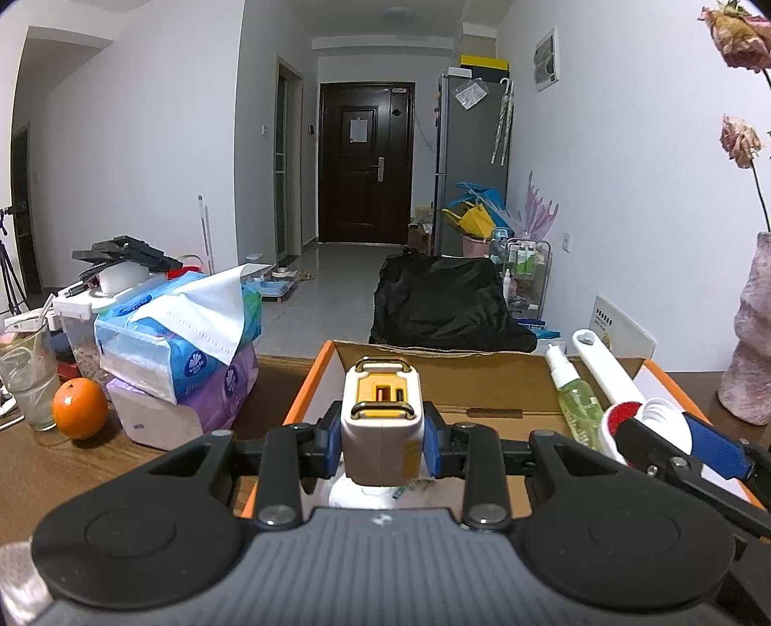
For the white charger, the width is 3 cm.
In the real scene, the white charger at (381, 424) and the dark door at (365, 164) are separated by 450 cm, point to point.
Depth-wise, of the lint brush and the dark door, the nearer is the lint brush.
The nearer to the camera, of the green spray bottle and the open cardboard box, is the green spray bottle.
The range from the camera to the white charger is 12 cm.
